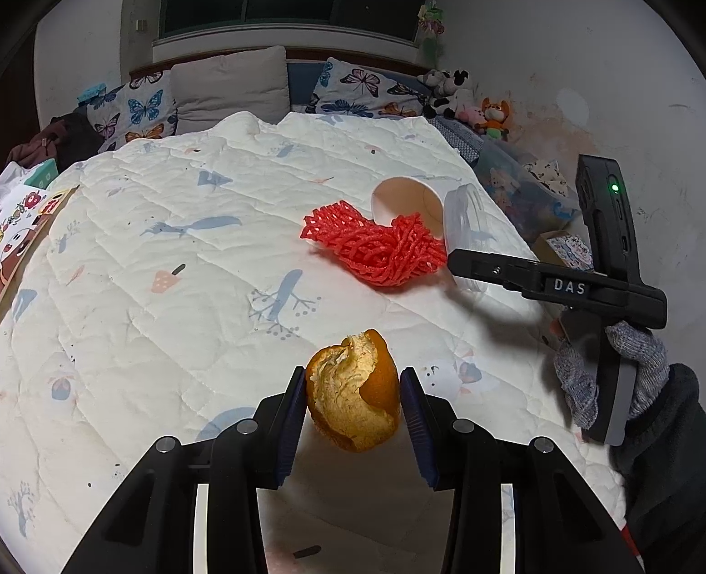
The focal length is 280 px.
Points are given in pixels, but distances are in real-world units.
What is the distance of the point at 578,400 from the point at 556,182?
0.965 metres

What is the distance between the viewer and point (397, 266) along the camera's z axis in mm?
189

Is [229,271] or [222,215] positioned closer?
[229,271]

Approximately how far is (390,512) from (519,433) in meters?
0.109

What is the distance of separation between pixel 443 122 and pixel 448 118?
0.042m

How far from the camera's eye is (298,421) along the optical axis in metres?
0.094

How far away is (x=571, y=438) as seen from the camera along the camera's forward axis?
15.2cm

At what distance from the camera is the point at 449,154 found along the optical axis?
426mm

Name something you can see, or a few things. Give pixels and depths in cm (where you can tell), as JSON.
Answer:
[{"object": "red foam net", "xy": [380, 250]}, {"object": "picture book", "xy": [17, 250]}, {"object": "tipped paper cup", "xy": [408, 202], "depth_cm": 22.5}, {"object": "white quilt", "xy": [171, 277], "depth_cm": 18.9}, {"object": "clear round plastic container", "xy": [464, 218]}]

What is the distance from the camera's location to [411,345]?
189 mm

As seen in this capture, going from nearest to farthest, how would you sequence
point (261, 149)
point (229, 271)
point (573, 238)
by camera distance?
point (229, 271)
point (261, 149)
point (573, 238)

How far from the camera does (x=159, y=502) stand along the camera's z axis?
0.039 m

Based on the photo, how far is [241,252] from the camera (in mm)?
217

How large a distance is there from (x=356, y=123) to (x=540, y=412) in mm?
495

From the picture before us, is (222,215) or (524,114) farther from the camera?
(524,114)

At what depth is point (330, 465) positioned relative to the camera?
0.425ft

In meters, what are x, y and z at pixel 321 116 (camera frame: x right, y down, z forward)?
(-0.056, -0.305, 0.431)

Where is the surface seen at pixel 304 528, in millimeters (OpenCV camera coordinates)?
(-25, 124, 103)
